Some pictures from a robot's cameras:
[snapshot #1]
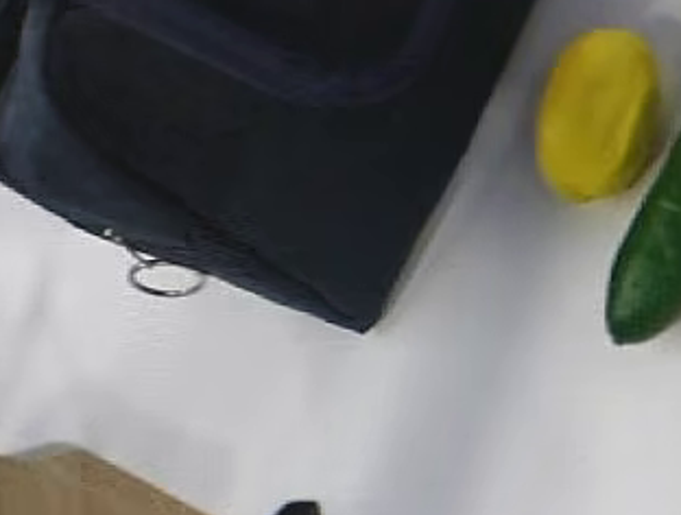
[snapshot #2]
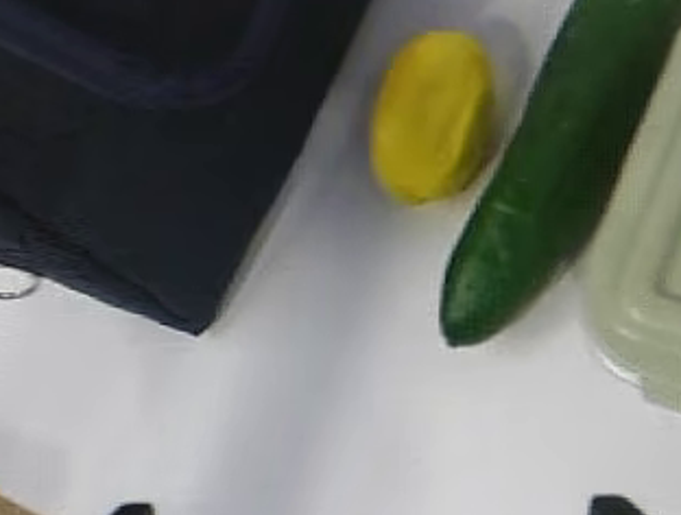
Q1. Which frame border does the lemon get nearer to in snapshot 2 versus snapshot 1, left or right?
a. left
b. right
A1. a

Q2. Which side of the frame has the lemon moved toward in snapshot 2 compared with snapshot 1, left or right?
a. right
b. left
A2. b

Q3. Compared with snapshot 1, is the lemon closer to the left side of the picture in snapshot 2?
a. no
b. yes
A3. b

